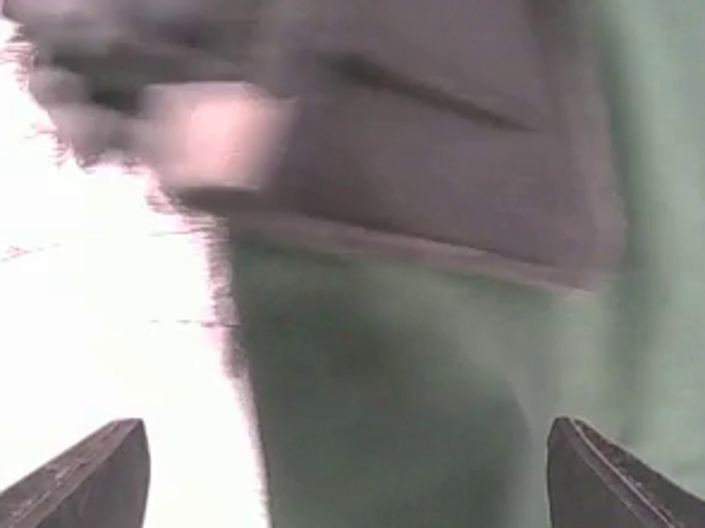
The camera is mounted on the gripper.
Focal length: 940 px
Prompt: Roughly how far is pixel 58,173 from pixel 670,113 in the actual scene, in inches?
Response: 4.6 in

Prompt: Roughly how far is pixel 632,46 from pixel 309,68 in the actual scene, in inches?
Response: 3.5 in

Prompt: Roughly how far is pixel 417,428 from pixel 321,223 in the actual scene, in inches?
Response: 3.3 in

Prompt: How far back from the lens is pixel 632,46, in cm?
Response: 17.3 cm

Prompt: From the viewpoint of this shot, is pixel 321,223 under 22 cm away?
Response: yes

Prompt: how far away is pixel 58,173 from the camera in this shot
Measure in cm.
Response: 18.3 cm

